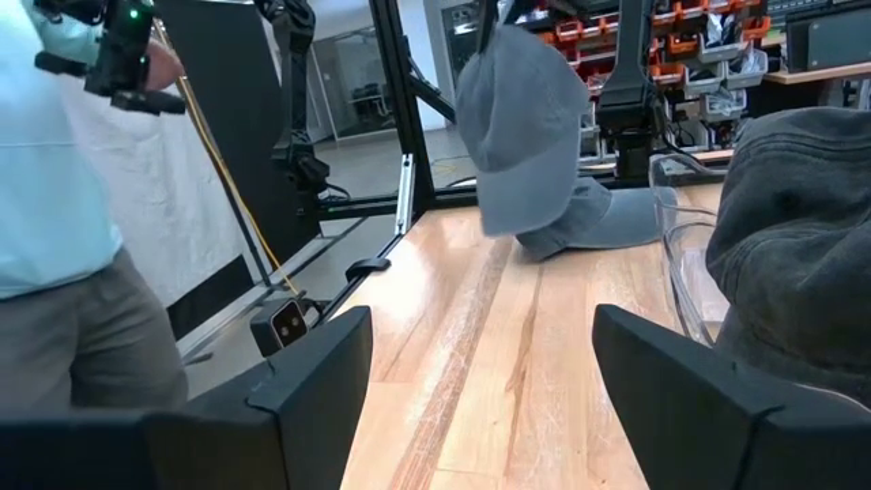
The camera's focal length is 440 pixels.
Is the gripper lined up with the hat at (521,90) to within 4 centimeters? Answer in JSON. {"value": false}
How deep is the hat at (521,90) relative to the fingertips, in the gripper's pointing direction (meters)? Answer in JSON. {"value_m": 0.383}
